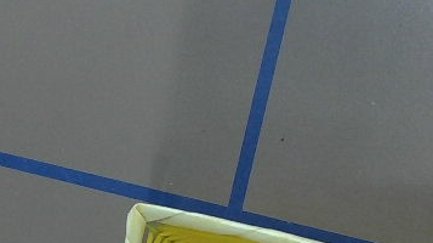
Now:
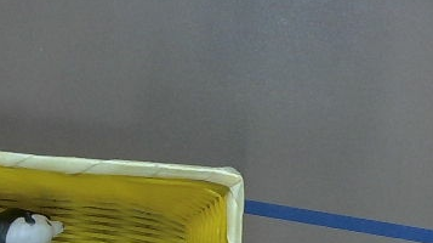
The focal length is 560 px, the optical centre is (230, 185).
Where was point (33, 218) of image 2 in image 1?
out of view
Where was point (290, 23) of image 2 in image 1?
out of view
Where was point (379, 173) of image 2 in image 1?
out of view
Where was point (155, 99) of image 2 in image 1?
out of view
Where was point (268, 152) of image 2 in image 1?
out of view
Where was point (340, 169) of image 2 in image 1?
out of view
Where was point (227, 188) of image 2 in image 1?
out of view
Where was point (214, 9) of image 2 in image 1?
out of view
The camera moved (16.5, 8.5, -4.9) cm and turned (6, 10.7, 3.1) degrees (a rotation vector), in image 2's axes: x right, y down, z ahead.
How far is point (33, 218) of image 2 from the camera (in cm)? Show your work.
Match in image 1: out of view, so can't triangulate
Depth by eye: about 37.2 cm
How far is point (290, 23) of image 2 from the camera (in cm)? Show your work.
Match in image 1: out of view, so can't triangulate
Depth by eye: about 42.2 cm
